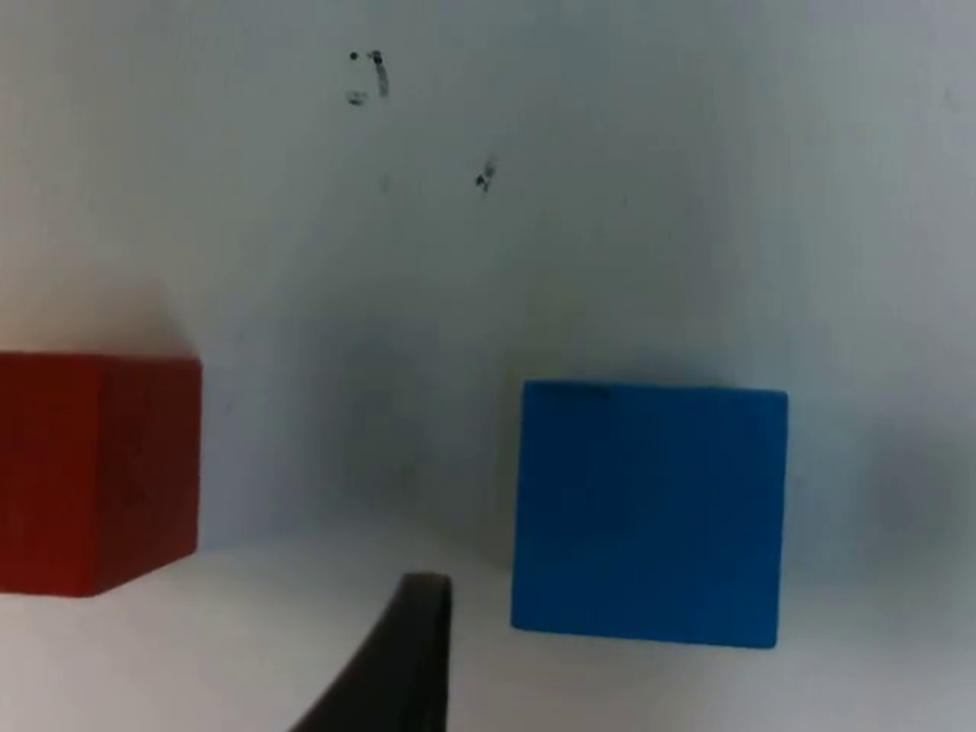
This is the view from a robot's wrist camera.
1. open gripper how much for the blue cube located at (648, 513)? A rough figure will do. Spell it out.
two inches
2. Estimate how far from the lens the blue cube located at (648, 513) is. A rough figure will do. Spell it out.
seven inches
